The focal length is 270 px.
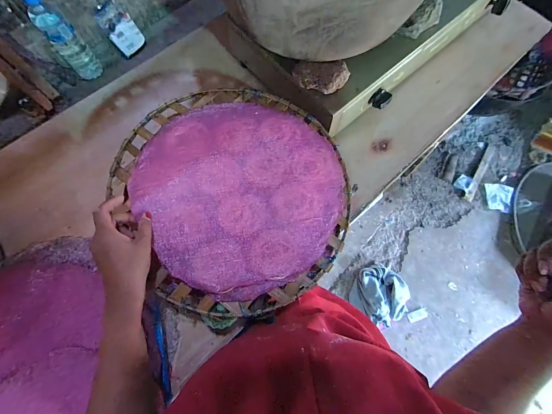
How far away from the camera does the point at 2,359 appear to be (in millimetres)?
451

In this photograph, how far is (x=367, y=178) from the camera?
604 mm

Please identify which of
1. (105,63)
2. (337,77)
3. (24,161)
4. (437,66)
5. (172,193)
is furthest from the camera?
(105,63)

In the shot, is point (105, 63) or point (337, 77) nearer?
point (337, 77)

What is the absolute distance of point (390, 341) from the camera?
52.05 inches

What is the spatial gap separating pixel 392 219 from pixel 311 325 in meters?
1.34

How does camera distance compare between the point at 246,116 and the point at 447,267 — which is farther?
the point at 447,267

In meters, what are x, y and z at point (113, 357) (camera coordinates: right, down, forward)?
(-0.205, 0.190, 0.341)

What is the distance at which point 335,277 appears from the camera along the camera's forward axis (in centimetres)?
144.8

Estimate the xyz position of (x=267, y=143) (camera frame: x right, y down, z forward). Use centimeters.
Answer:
(-1.6, -11.7, 50.0)

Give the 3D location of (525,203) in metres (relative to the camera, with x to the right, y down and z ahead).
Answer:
(1.419, -0.018, 1.537)

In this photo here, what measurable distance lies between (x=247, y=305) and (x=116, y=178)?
313mm

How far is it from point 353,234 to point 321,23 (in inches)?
49.53

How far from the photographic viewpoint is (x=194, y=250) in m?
0.42

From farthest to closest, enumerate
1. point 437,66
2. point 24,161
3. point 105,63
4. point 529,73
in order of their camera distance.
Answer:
point 529,73 > point 105,63 > point 437,66 > point 24,161

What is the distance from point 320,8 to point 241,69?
34.6 centimetres

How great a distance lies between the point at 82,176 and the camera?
0.60m

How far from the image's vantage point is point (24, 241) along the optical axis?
0.54m

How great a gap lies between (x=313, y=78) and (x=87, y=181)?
1.728 ft

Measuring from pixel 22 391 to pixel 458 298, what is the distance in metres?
1.68

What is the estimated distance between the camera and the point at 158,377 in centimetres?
45.1

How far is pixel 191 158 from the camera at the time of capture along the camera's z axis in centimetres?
47.3
